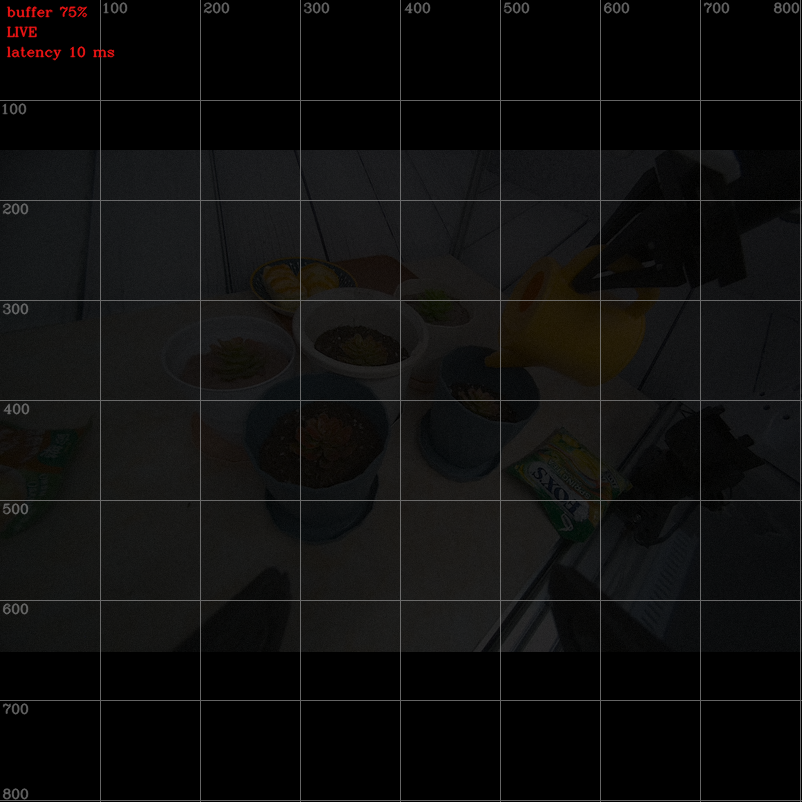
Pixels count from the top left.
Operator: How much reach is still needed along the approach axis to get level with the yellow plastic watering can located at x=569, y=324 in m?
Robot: 0.221 meters
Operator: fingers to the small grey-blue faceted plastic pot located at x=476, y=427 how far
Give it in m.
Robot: 0.246 meters
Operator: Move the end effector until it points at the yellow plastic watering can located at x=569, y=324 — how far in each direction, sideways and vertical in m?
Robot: Right by 0.155 meters, up by 0.039 meters
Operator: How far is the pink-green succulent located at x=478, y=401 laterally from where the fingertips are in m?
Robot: Right by 0.092 meters
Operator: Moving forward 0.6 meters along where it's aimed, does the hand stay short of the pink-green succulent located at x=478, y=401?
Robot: No
